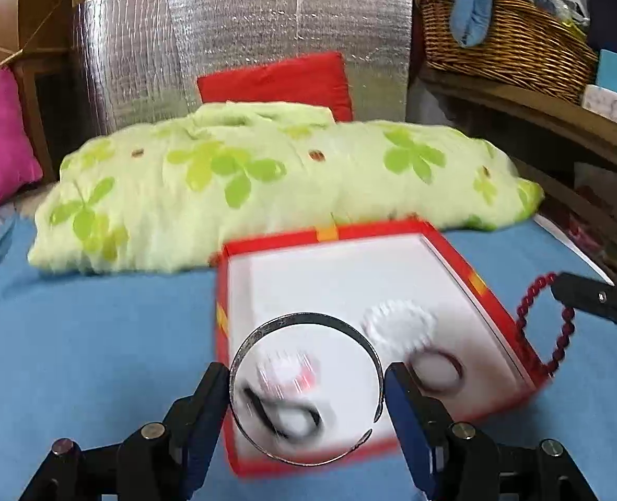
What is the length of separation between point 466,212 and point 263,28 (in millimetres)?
752

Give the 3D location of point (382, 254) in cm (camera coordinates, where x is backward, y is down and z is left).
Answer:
(-38.7, 0.4, -9.0)

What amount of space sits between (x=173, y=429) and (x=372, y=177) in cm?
36.2

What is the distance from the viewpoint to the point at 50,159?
647 millimetres

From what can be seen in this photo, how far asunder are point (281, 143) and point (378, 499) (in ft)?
1.27

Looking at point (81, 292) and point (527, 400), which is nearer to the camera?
point (527, 400)

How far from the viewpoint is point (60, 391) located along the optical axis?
0.732 feet

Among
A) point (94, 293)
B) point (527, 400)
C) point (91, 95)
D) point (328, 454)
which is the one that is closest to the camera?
point (328, 454)

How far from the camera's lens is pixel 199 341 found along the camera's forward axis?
0.934 feet

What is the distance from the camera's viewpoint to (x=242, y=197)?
1.186 ft

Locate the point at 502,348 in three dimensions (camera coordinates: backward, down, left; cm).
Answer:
(-26.1, 9.0, -19.0)

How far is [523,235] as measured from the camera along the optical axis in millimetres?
454

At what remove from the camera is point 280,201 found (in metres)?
0.37

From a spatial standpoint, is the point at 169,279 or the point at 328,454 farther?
the point at 169,279

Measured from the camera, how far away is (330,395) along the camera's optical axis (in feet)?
0.76

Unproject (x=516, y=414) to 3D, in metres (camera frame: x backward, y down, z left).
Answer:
(-0.204, 0.133, -0.180)

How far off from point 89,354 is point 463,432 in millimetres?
339

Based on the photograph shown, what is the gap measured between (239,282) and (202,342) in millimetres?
87

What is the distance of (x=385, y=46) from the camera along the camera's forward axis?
0.81 metres

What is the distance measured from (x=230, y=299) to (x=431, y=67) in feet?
2.62

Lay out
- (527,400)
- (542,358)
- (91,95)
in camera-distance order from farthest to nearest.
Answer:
(91,95) → (542,358) → (527,400)

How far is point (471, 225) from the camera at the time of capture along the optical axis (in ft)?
1.47

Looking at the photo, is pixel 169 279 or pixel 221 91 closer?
pixel 169 279
